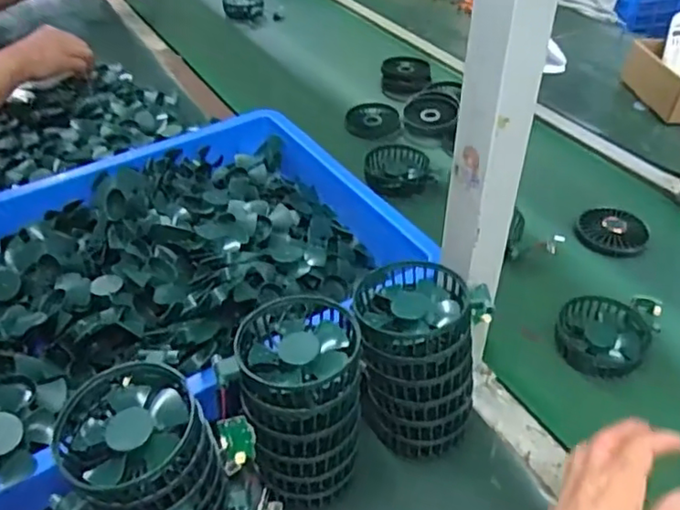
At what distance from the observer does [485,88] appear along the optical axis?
1.362 feet

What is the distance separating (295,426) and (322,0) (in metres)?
1.10

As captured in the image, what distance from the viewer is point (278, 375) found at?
0.46m

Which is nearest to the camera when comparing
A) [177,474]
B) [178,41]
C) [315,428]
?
[177,474]

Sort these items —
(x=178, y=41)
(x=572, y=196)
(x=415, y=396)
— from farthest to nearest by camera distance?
(x=178, y=41)
(x=572, y=196)
(x=415, y=396)

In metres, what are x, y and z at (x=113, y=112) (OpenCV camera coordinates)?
(-0.323, -0.203, 0.879)

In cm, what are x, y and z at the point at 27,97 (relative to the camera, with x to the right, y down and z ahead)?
(-51.2, -25.8, 101.0)

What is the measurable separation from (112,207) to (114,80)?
504 mm

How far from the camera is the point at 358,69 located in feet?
3.49

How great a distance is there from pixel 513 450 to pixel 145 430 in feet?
1.03

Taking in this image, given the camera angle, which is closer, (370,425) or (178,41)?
(370,425)

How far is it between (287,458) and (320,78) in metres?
0.76

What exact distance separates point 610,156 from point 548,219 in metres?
0.18

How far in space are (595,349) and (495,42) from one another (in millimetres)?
347

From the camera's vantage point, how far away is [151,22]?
125.2 cm

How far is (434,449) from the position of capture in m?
0.52

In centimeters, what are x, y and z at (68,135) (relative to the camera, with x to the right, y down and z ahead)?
(-37.9, -16.6, 85.9)

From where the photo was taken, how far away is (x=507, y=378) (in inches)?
23.55

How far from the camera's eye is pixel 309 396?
0.43 metres

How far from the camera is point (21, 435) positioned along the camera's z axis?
460 mm

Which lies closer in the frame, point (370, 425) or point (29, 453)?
point (29, 453)

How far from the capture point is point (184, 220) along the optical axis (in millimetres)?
675
